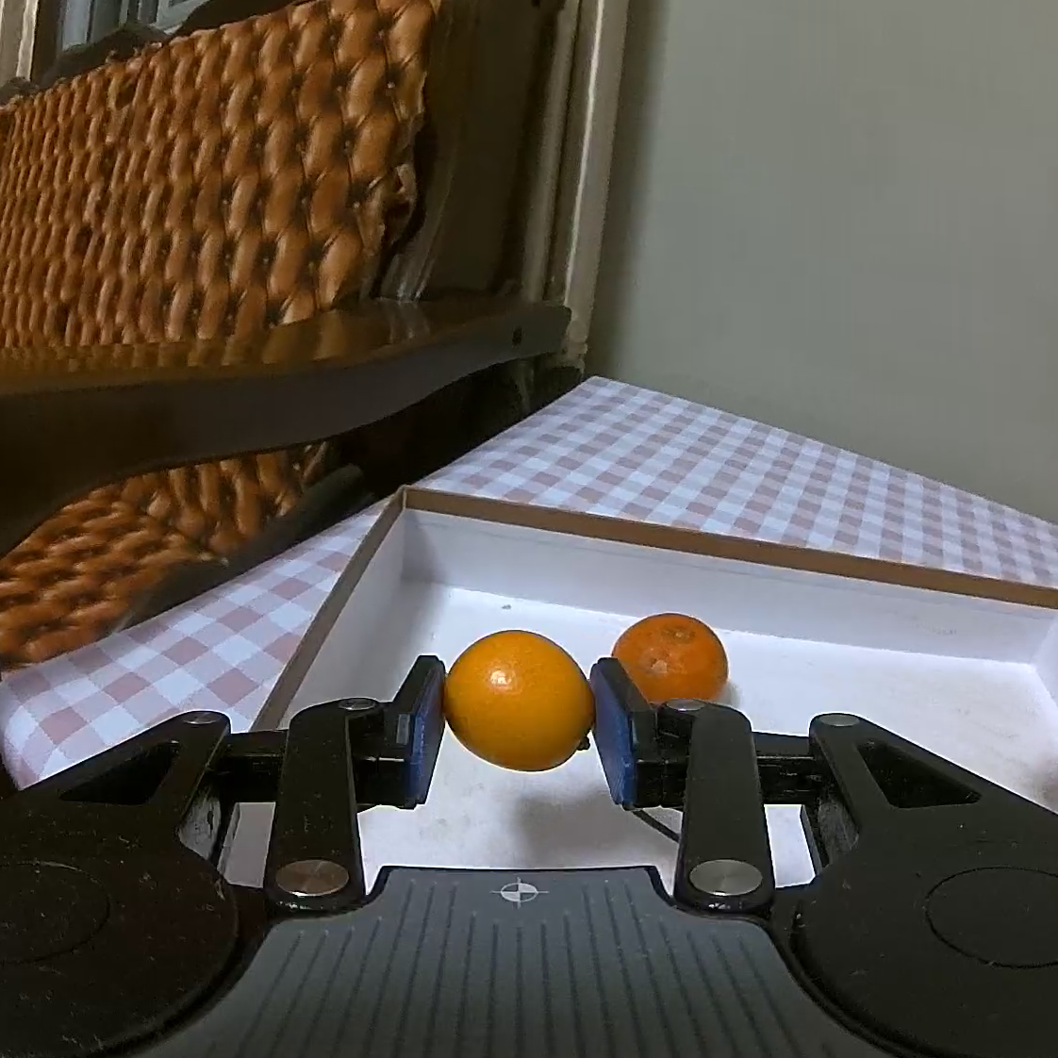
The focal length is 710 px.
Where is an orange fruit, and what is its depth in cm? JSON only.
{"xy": [517, 698], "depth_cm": 13.4}
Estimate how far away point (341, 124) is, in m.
0.502
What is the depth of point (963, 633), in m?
0.281
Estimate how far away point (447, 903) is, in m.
0.058
